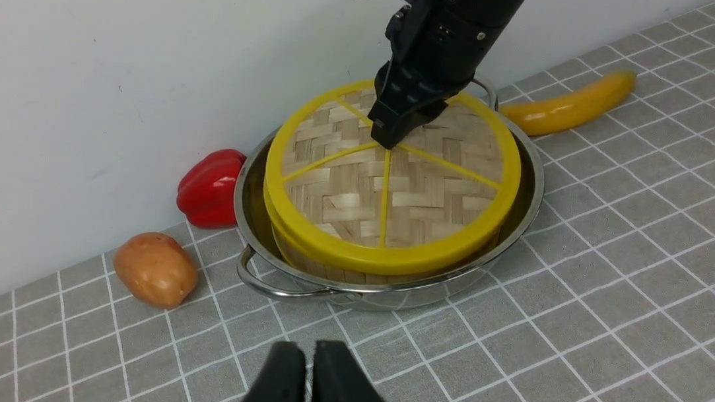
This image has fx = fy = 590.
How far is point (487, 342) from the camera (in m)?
0.49
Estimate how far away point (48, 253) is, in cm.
60.9
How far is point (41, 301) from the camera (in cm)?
59.5
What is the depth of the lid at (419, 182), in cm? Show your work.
Real size ≈ 21.4 cm
Edge pixels: (266, 163), (515, 195)
Size in pixels = √((515 - 266)² + (195 - 163)²) = 251 px
Distance from the camera = focal length · real size / size in pixels = 590 · 21.4 / 251 = 50.3 cm
